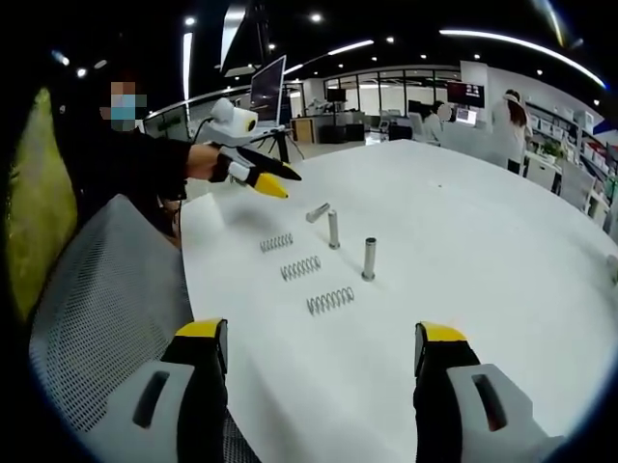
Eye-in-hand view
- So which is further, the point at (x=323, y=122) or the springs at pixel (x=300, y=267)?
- The point at (x=323, y=122)
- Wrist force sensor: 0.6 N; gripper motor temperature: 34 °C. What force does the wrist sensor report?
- 0.6 N
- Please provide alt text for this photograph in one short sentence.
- A wide-angle view shows a gripper above a white table holding small metal parts, with an office in the background.
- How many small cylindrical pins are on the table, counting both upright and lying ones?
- Three pins
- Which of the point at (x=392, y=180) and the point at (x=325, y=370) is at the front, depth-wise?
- The point at (x=325, y=370)
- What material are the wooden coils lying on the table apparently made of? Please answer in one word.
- Metal
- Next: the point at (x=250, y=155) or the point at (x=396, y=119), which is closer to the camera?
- The point at (x=250, y=155)
